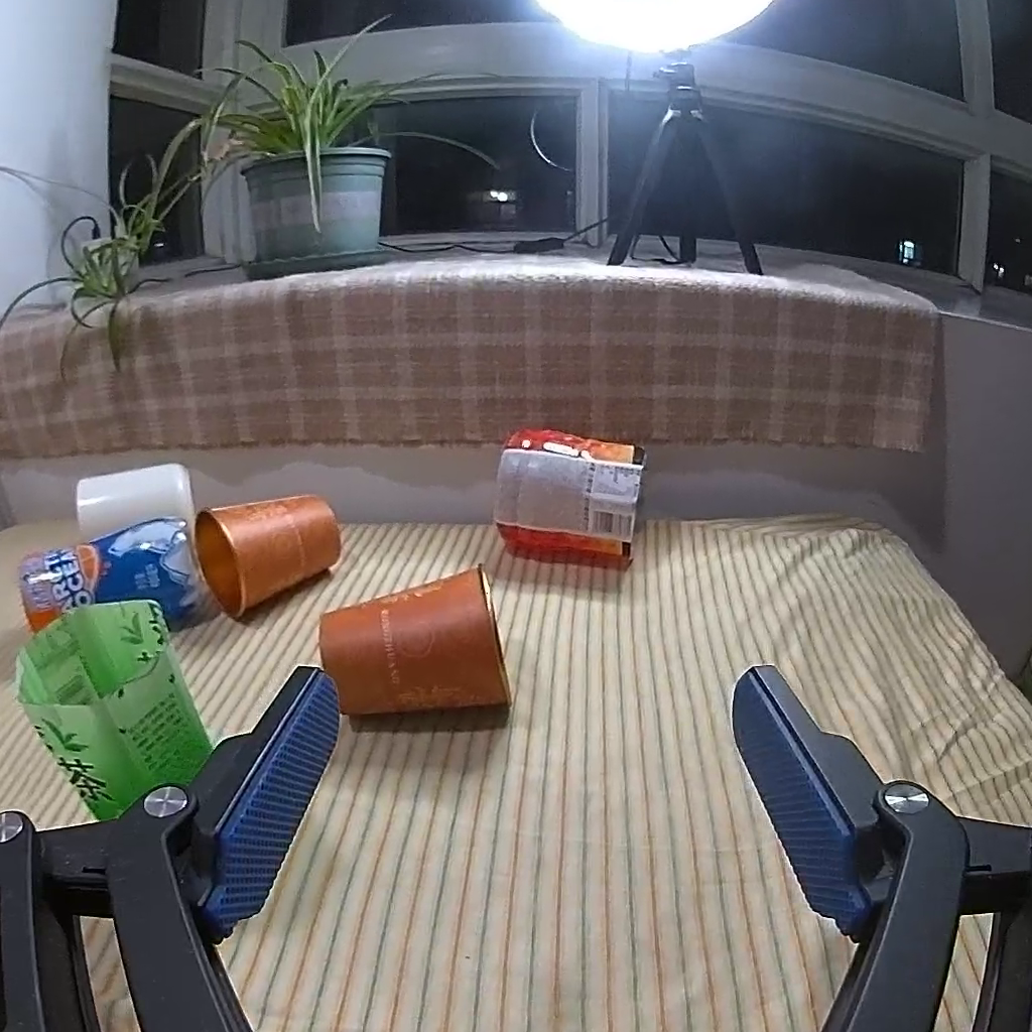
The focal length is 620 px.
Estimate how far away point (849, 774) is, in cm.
7.7
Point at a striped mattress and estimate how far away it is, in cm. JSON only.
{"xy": [550, 923], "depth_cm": 19.3}
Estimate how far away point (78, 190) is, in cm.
56.2
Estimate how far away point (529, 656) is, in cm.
33.9
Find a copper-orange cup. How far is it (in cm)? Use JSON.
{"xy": [416, 650], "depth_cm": 26.8}
